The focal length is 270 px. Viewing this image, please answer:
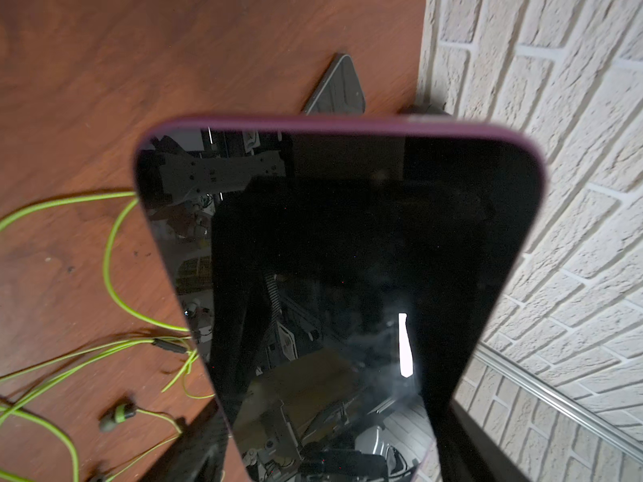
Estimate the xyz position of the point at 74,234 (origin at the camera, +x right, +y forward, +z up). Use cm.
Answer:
(-14.0, 16.0, 0.3)

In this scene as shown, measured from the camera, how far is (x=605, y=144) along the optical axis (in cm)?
31.3

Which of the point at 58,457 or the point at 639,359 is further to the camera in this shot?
the point at 639,359

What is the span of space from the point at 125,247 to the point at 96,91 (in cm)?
8.6

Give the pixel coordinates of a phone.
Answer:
[371, 249]

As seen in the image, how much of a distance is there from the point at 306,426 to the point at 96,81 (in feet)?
0.584

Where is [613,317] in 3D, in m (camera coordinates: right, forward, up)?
(0.514, 0.447, -0.126)

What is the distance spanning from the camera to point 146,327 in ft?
0.725

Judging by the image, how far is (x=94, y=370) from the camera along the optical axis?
20.2cm

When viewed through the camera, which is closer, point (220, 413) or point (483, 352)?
point (220, 413)

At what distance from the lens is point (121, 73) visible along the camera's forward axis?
0.485 ft

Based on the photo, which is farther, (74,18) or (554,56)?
(554,56)

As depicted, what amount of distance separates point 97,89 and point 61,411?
0.203 meters

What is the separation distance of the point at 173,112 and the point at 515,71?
0.388m

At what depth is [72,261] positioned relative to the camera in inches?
6.49

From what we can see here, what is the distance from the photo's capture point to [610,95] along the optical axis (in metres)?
0.285

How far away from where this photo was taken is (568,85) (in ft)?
0.996

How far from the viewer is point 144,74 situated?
0.509 feet
